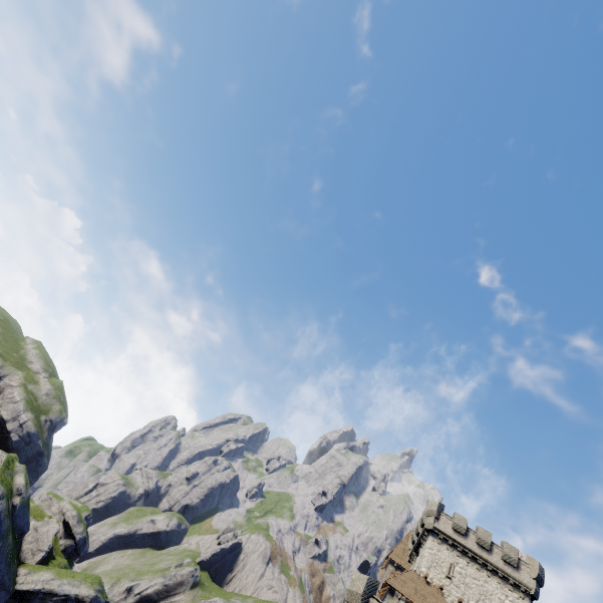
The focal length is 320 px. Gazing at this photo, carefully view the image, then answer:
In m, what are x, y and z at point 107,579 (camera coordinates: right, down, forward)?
(-34.77, 49.69, 58.22)

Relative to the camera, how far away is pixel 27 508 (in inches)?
1691

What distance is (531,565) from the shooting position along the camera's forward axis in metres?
34.6

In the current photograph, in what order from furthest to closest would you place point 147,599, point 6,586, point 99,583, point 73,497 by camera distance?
1. point 73,497
2. point 147,599
3. point 99,583
4. point 6,586

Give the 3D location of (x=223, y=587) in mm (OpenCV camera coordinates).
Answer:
(-17721, 64262, 73539)

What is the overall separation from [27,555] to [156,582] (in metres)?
26.4

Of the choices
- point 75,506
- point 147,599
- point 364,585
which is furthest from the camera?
point 147,599

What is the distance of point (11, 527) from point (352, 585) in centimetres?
4423

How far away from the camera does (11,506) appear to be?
40762 mm

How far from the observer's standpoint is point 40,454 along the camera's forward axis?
6284 cm

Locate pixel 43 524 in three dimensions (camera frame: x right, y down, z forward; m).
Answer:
(-37.43, 32.20, 46.80)

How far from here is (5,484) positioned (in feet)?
133

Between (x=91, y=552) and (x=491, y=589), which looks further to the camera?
(x=91, y=552)

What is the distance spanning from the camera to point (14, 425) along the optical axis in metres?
58.3

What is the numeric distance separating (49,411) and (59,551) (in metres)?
28.5

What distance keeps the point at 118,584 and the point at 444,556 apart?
57.0 m

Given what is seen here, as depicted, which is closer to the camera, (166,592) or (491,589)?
(491,589)

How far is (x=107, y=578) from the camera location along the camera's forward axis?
192 feet

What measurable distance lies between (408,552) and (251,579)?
50.4 m

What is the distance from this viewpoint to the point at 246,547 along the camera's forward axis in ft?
265

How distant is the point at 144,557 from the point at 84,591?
36455 millimetres

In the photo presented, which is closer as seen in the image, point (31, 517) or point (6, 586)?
point (6, 586)

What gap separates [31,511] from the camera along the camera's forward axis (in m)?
50.3
